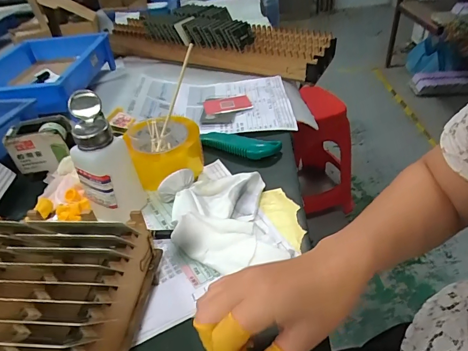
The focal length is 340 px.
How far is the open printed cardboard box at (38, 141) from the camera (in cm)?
50.1
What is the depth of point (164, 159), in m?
0.454
